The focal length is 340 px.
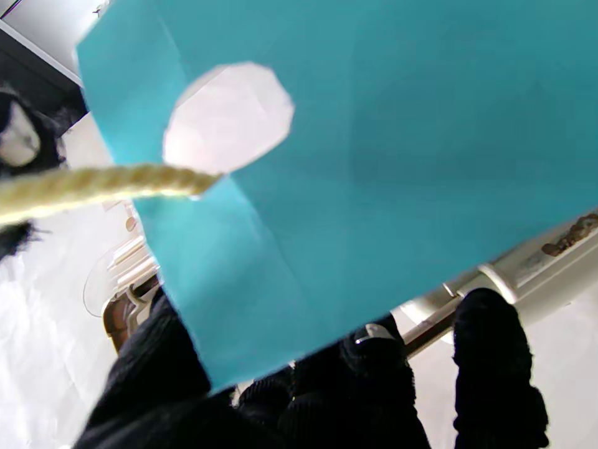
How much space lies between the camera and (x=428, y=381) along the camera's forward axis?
37.5cm

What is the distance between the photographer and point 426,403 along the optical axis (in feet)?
1.21

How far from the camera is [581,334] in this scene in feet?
1.10

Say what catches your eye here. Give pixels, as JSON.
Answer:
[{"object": "luggage tag", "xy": [410, 143]}]

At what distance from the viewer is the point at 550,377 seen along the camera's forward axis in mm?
333

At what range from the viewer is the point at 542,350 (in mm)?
346

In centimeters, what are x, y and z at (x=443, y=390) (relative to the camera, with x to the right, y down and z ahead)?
(16.4, 18.8, 36.5)

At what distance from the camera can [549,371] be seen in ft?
1.10

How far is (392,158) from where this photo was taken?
7.3cm

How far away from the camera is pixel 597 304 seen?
34.0cm
